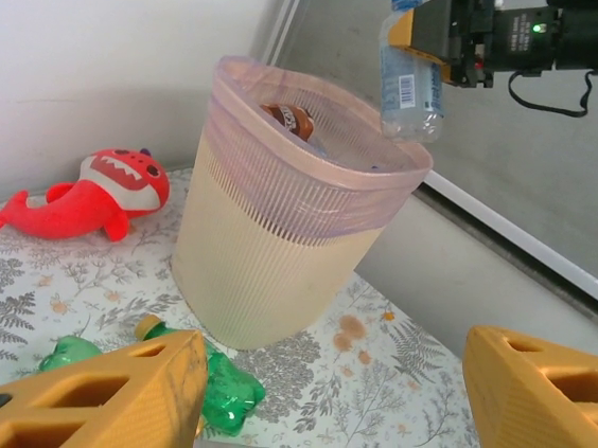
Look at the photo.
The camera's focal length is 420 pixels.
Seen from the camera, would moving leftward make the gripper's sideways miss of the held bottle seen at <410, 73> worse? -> Yes
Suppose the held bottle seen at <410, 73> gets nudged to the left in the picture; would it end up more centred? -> Yes
